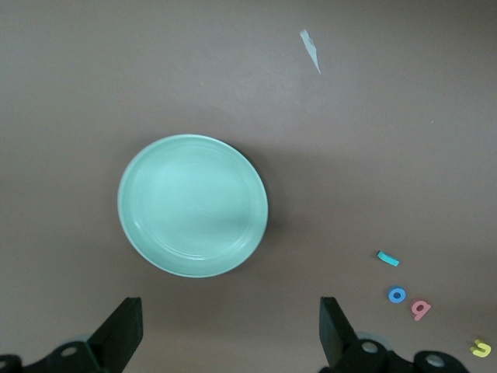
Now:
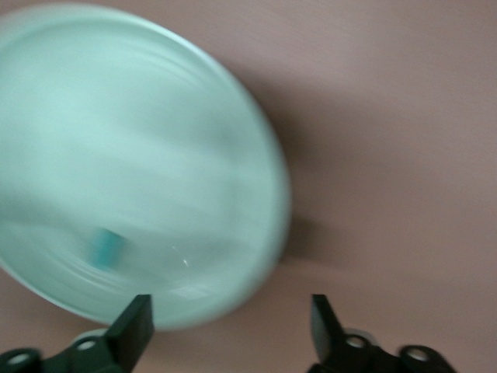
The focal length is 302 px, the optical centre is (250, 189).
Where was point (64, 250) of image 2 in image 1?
[166, 241]
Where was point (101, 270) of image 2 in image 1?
[185, 248]
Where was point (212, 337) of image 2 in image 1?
[247, 279]
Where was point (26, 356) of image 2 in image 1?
on the gripper
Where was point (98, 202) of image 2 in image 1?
[181, 212]
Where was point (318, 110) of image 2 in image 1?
[274, 150]
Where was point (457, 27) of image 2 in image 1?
[320, 107]
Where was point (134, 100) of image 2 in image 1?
[194, 161]
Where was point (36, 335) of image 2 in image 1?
[150, 299]
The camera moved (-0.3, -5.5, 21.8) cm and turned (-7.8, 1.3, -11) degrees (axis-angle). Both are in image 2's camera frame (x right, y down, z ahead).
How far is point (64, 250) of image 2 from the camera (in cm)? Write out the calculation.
In image 1: (166, 241)
Lens distortion: small
Corrected for the turn = (166, 241) rotated by (7.8, -1.3, 11) degrees = (155, 182)
Disparity in x = 155 - 64 = 91 px
Pixels from centre = 155 - 250 = -95 px
Depth = (focal length * move right - pixels from centre * move ahead) / disparity = (302 * (-0.3) - (-95) * 21.8) / 91 = (-90.6 - (-2071)) / 91 = 1980.4 / 91 = 21.8 cm
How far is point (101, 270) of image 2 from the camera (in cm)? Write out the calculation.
In image 1: (185, 248)
Lens distortion: small
Corrected for the turn = (185, 248) rotated by (7.8, -1.3, 11) degrees = (173, 193)
Disparity in y = 193 - 270 = -77 px
Pixels from centre = 193 - 189 = 4 px
Depth = (focal length * move down - pixels from centre * move ahead) / disparity = (302 * (-5.5) - 4 * 21.8) / (-77) = (-1661 - 87.2) / (-77) = -1748.2 / (-77) = 22.7 cm
